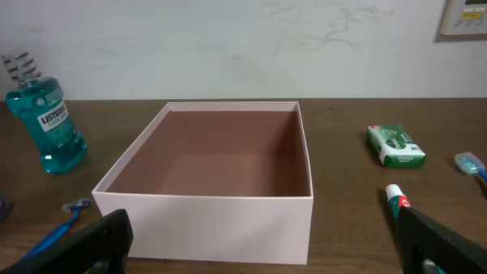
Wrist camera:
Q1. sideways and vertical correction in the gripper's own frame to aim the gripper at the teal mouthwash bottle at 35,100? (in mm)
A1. The in-plane displacement from the gripper axis to the teal mouthwash bottle at 35,100 amounts to 304 millimetres to the left and 43 millimetres down.

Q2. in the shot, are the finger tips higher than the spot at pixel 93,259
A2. Yes.

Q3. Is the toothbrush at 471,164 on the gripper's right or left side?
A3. The answer is right.

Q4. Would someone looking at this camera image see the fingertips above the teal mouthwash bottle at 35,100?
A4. No.

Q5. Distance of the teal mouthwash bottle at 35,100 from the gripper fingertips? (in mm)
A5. About 405 millimetres from the teal mouthwash bottle at 35,100.

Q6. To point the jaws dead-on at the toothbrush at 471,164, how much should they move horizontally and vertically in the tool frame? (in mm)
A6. To line the gripper up with the toothbrush at 471,164 in its own frame, it should move 300 millimetres to the right and 129 millimetres down.

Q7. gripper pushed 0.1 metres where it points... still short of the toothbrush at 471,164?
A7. yes

